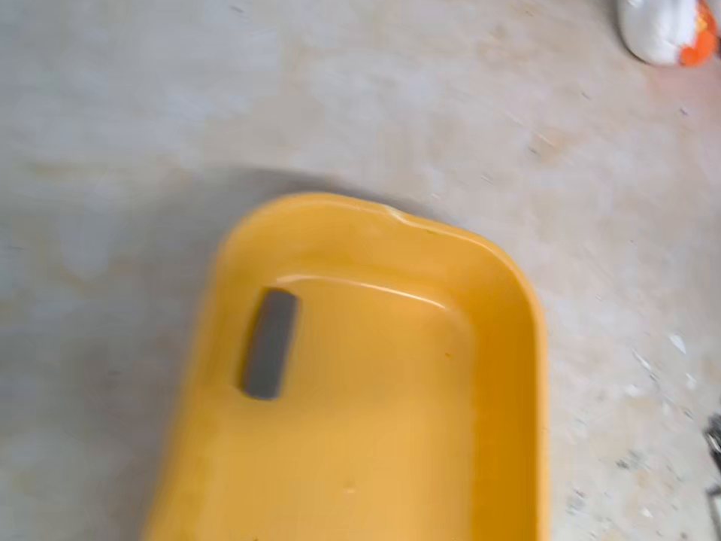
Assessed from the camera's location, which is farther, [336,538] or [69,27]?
[69,27]

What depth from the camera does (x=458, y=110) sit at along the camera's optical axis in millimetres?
375

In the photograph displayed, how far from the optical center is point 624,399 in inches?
12.50

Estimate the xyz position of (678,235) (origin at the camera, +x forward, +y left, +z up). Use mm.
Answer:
(380, -268, 28)

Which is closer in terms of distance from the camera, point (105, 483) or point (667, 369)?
point (105, 483)

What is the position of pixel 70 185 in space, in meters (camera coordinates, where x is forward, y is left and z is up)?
(0.301, 0.143, 0.040)

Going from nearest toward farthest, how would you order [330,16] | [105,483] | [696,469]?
[105,483]
[696,469]
[330,16]

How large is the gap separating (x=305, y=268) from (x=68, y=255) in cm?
11.1

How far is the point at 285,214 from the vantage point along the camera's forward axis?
0.816ft

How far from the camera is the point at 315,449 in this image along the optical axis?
27.2 centimetres

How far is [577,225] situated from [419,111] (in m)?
0.142

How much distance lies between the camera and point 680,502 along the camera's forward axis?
29.9cm

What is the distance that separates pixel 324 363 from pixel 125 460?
9.7 centimetres

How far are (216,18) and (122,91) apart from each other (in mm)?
77

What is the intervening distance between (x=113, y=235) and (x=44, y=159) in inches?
1.98

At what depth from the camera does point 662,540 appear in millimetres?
288

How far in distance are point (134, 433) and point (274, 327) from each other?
0.249ft

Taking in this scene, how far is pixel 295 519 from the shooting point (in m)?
0.258

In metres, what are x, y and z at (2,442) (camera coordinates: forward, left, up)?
(0.255, 0.148, -0.070)

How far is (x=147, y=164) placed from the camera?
1.027ft

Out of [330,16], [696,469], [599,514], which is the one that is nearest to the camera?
[599,514]

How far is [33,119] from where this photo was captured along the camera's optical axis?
31.0cm

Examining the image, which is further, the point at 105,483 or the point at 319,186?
the point at 319,186
